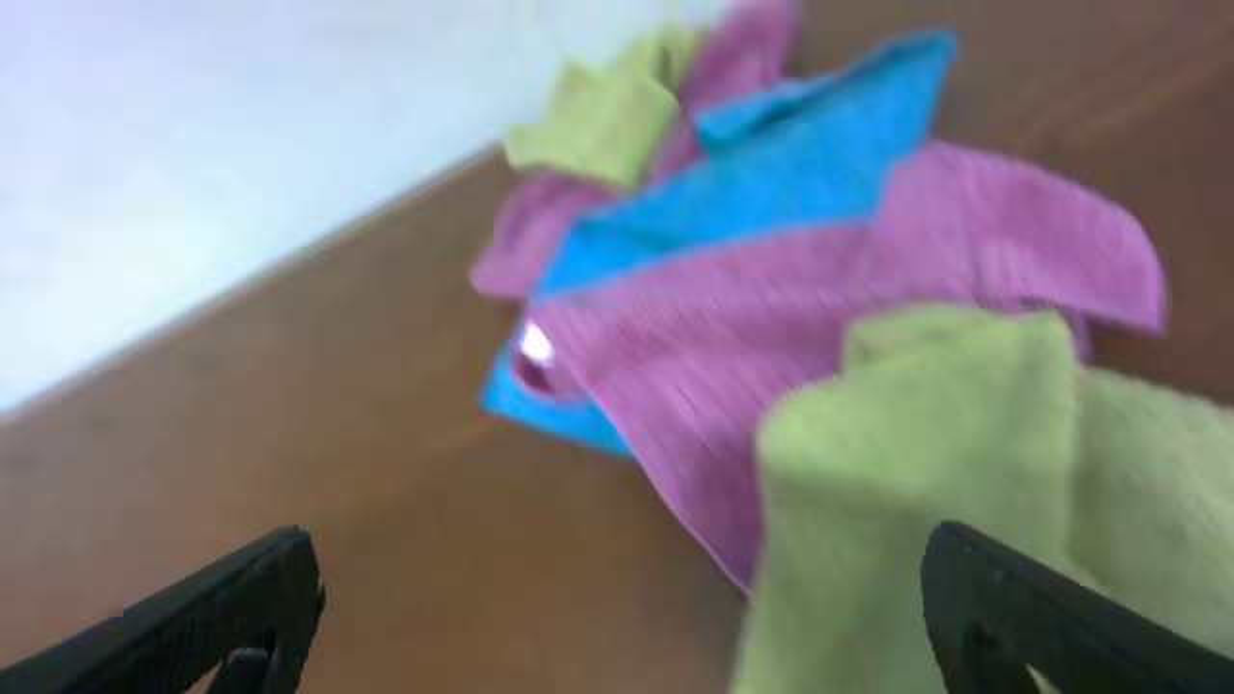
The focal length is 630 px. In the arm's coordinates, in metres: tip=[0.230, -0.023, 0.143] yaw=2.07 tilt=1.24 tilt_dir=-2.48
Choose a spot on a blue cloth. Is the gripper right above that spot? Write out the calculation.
Blue cloth: pixel (772, 174)
Going straight down, the gripper lands: below the picture
Error right in the picture ≈ 0.042 m
Error up in the picture ≈ 0.255 m
Picture right, in the arm's axes = (cos(yaw), sin(yaw)) = (cos(2.07), sin(2.07)) = (-0.479, 0.878)
Picture up, in the arm's axes = (-sin(yaw), cos(yaw)) = (-0.878, -0.479)
Move = error right × picture right + error up × picture up = 0.042 × (-0.479, 0.878) + 0.255 × (-0.878, -0.479) = (-0.244, -0.085) m
Goal = tip + move = (0.230, -0.023) + (-0.244, -0.085) = (-0.014, -0.108) m
Length of the move = √((-0.244)² + (-0.085)²) = 0.258 m
Lined up (within 0.02 m)? 0.258 ≥ 0.02, so no
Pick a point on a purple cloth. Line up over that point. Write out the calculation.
Purple cloth: pixel (772, 307)
Going straight down, the gripper lands: below the picture
Error right in the picture ≈ 0.026 m
Error up in the picture ≈ 0.151 m
Picture right, in the arm's axes = (cos(yaw), sin(yaw)) = (cos(2.07), sin(2.07)) = (-0.479, 0.878)
Picture up, in the arm's axes = (-sin(yaw), cos(yaw)) = (-0.878, -0.479)
Move = error right × picture right + error up × picture up = 0.026 × (-0.479, 0.878) + 0.151 × (-0.878, -0.479) = (-0.145, -0.050) m
Goal = tip + move = (0.230, -0.023) + (-0.145, -0.050) = (0.085, -0.073) m
Length of the move = √((-0.145)² + (-0.050)²) = 0.153 m
Already lined up (within 0.02 m)? 0.153 ≥ 0.02, so no
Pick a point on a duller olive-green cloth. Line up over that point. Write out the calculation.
Duller olive-green cloth: pixel (608, 116)
Going straight down, the gripper lands: below the picture
Error right in the picture ≈ -0.048 m
Error up in the picture ≈ 0.370 m
Picture right, in the arm's axes = (cos(yaw), sin(yaw)) = (cos(2.07), sin(2.07)) = (-0.479, 0.878)
Picture up, in the arm's axes = (-sin(yaw), cos(yaw)) = (-0.878, -0.479)
Move = error right × picture right + error up × picture up = -0.048 × (-0.479, 0.878) + 0.370 × (-0.878, -0.479) = (-0.302, -0.219) m
Goal = tip + move = (0.230, -0.023) + (-0.302, -0.219) = (-0.072, -0.242) m
Length of the move = √((-0.302)² + (-0.219)²) = 0.373 m
Already lined up (within 0.02 m)? 0.373 ≥ 0.02, so no
